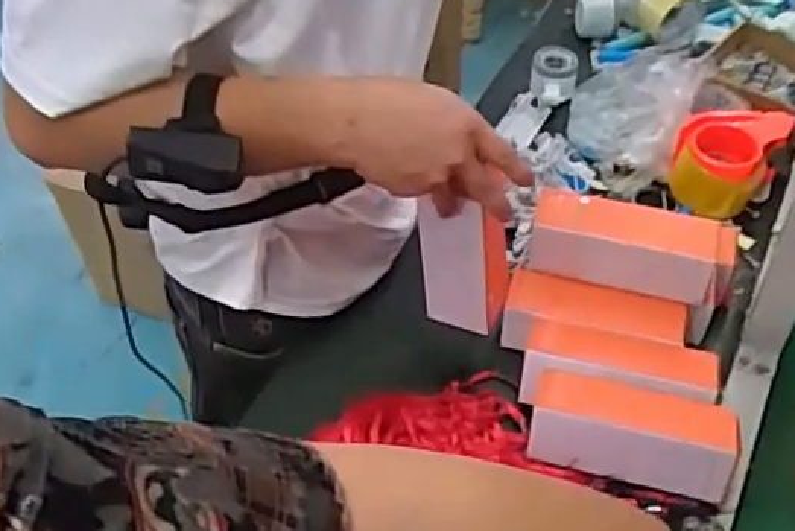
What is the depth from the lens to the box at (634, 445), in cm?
81.4
